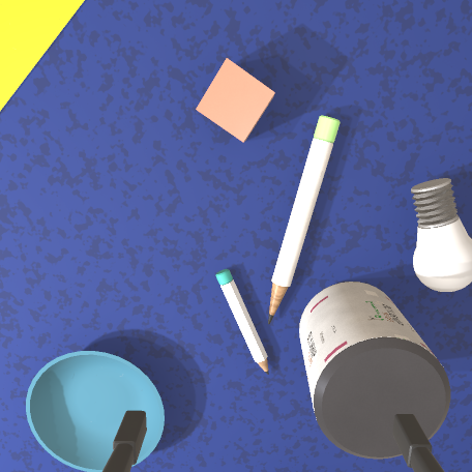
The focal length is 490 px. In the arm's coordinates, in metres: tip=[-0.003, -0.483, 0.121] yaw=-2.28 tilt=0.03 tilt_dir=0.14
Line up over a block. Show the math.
Block: pixel (235, 100)
Spot straight below the gripper: (265, 274)
Error right in the picture ≈ -0.021 m
Error up in the picture ≈ 0.116 m
Picture right, in the arm's axes = (cos(yaw), sin(yaw)) = (cos(-2.28), sin(-2.28)) = (-0.651, -0.759)
Picture up, in the arm's axes = (-sin(yaw), cos(yaw)) = (0.759, -0.651)
Move = error right × picture right + error up × picture up = -0.021 × (-0.651, -0.759) + 0.116 × (0.759, -0.651) = (0.102, -0.060) m
Goal = tip + move = (-0.003, -0.483) + (0.102, -0.060) = (0.099, -0.543) m
Length of the move = √(0.102² + (-0.060)²) = 0.118 m
Lined up to begin with (within 0.02 m)? 0.118 ≥ 0.02, so no
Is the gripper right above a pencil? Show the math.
Pencil: pixel (242, 318)
Spot straight below the gripper: (265, 274)
Error right in the picture ≈ -0.016 m
Error up in the picture ≈ -0.030 m
Picture right, in the arm's axes = (cos(yaw), sin(yaw)) = (cos(-2.28), sin(-2.28)) = (-0.651, -0.759)
Picture up, in the arm's axes = (-sin(yaw), cos(yaw)) = (0.759, -0.651)
Move = error right × picture right + error up × picture up = -0.016 × (-0.651, -0.759) + (-0.030) × (0.759, -0.651) = (-0.012, 0.032) m
Goal = tip + move = (-0.003, -0.483) + (-0.012, 0.032) = (-0.015, -0.451) m
Length of the move = √((-0.012)² + 0.032²) = 0.034 m
Lined up (within 0.02 m)? 0.034 ≥ 0.02, so no
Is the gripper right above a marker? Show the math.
Marker: pixel (302, 209)
Spot straight below the gripper: (265, 274)
Error right in the picture ≈ 0.024 m
Error up in the picture ≈ 0.051 m
Picture right, in the arm's axes = (cos(yaw), sin(yaw)) = (cos(-2.28), sin(-2.28)) = (-0.651, -0.759)
Picture up, in the arm's axes = (-sin(yaw), cos(yaw)) = (0.759, -0.651)
Move = error right × picture right + error up × picture up = 0.024 × (-0.651, -0.759) + 0.051 × (0.759, -0.651) = (0.023, -0.051) m
Goal = tip + move = (-0.003, -0.483) + (0.023, -0.051) = (0.020, -0.534) m
Length of the move = √(0.023² + (-0.051)²) = 0.056 m
Lined up (within 0.02 m)? 0.056 ≥ 0.02, so no
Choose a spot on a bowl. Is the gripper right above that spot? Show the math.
Bowl: pixel (90, 407)
Spot straight below the gripper: (265, 274)
Error right in the picture ≈ -0.135 m
Error up in the picture ≈ -0.110 m
Picture right, in the arm's axes = (cos(yaw), sin(yaw)) = (cos(-2.28), sin(-2.28)) = (-0.651, -0.759)
Picture up, in the arm's axes = (-sin(yaw), cos(yaw)) = (0.759, -0.651)
Move = error right × picture right + error up × picture up = -0.135 × (-0.651, -0.759) + (-0.110) × (0.759, -0.651) = (0.004, 0.174) m
Goal = tip + move = (-0.003, -0.483) + (0.004, 0.174) = (0.001, -0.309) m
Length of the move = √(0.004² + 0.174²) = 0.174 m
Lined up (within 0.02 m)? 0.174 ≥ 0.02, so no
